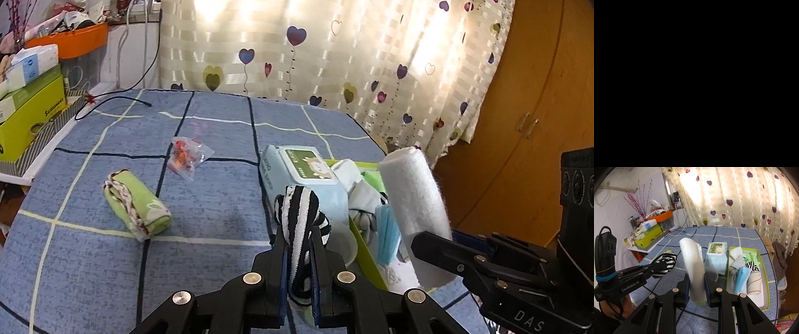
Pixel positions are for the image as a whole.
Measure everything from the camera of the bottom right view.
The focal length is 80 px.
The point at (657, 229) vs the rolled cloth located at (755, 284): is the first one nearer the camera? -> Nope
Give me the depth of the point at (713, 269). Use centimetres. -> Approx. 24.5 cm
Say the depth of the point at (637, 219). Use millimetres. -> Approx. 887 mm
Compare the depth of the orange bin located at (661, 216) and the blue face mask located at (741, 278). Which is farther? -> The orange bin
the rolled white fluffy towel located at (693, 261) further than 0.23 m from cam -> Nope
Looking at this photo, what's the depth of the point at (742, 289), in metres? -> Approx. 0.198 m
